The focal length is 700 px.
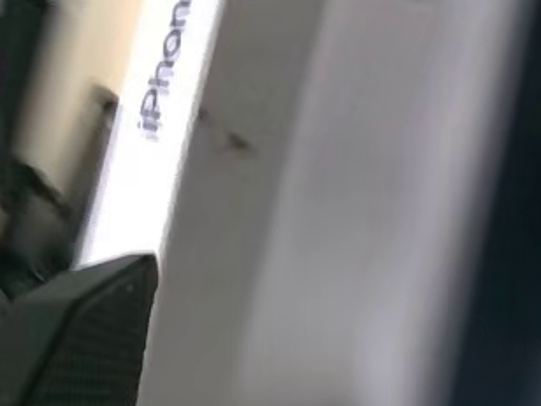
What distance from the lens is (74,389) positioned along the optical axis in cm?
7.1

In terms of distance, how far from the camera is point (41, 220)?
0.202 metres

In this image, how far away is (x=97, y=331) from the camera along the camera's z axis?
7.8 cm

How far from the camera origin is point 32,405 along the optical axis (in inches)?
2.46

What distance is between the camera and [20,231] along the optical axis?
0.201m

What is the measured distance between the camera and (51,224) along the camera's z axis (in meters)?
0.204
